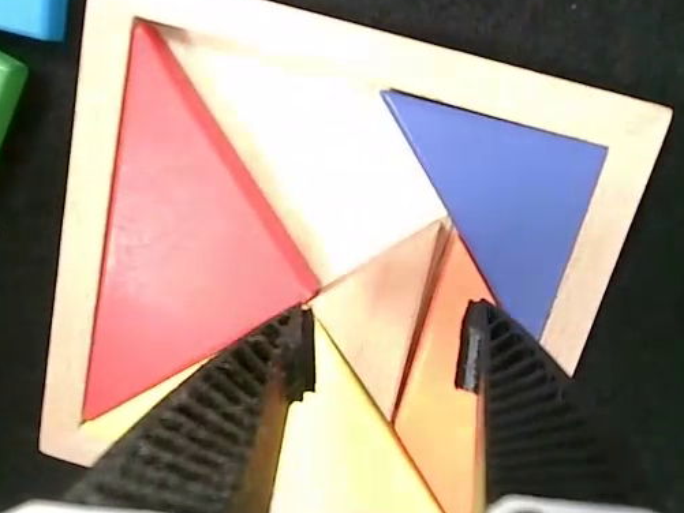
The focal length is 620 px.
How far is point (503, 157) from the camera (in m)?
0.135
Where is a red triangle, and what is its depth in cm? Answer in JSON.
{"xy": [178, 240], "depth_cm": 14.3}
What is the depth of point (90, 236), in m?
0.144
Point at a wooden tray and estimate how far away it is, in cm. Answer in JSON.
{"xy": [89, 198], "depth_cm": 14.2}
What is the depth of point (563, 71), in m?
0.135
